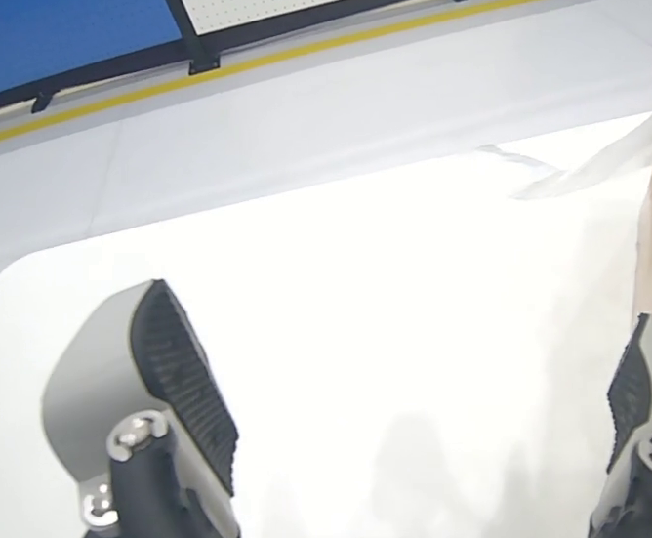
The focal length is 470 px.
Query: What's the depth of the surface at (203, 301) in this frame?
[a] 0.166 m
[b] 0.334 m
Result: [b] 0.334 m
Query: how far is it the surface at (354, 253) to the surface at (293, 379)
[a] 0.101 m
[b] 0.047 m
[c] 0.215 m
[d] 0.022 m
Result: [a] 0.101 m
Query: So how far away from us is the surface at (130, 149) in this picture?
[a] 1.839 m
[b] 1.242 m
Result: [a] 1.839 m
Query: Along the viewing direction, how far away is the surface at (354, 253)?
[a] 0.161 m
[b] 1.363 m
[c] 0.668 m
[d] 0.328 m
Result: [d] 0.328 m
